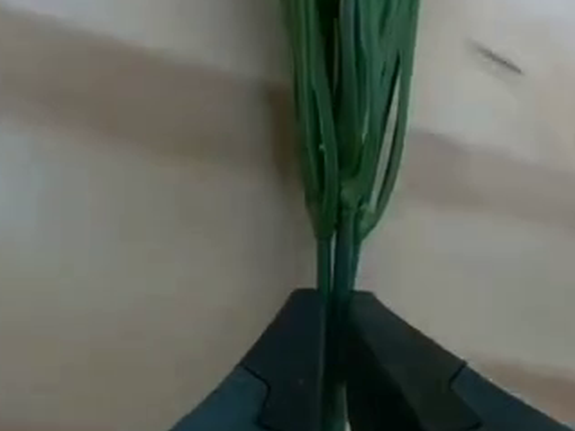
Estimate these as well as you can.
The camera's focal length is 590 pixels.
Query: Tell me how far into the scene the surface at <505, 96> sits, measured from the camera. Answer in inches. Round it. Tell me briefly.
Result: The depth of the surface at <505, 96> is 5 inches.
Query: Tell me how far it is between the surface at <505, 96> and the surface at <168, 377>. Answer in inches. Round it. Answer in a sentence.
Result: The distance of the surface at <505, 96> from the surface at <168, 377> is about 4 inches.
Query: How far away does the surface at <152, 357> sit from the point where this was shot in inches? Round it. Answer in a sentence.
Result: Looking through the camera, the surface at <152, 357> is about 5 inches away.
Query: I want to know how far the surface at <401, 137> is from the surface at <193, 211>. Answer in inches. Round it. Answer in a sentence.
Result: In the real scene, the surface at <401, 137> and the surface at <193, 211> are separated by 2 inches, point to point.
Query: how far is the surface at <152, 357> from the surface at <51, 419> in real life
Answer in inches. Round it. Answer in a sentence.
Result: The segment joining the surface at <51, 419> and the surface at <152, 357> has a length of 1 inch.
